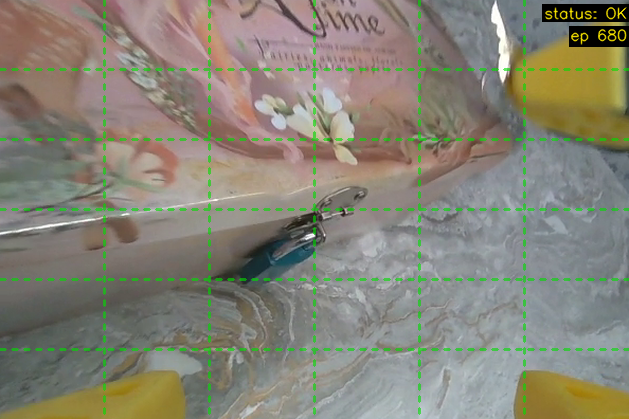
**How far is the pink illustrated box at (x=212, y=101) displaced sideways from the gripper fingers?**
left by 3.9 centimeters

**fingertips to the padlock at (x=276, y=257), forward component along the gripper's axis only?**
about 7.5 centimeters

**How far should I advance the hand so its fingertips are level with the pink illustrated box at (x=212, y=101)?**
about 5.5 centimeters

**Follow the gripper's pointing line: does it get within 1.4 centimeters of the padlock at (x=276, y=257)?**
nope

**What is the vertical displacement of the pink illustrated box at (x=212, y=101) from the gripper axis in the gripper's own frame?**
up by 5.6 centimeters

